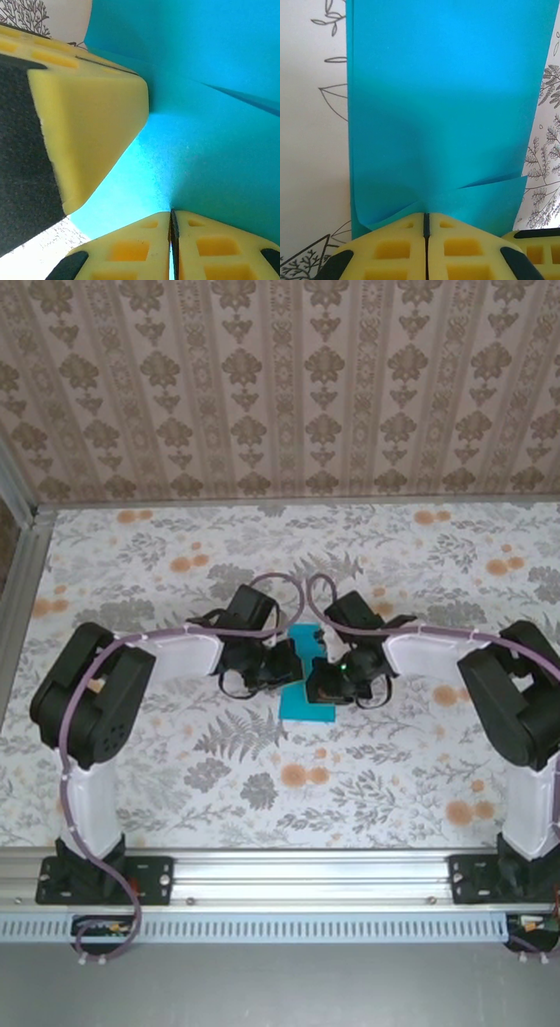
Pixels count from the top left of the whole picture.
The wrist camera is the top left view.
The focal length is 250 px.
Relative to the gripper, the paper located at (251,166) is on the right.
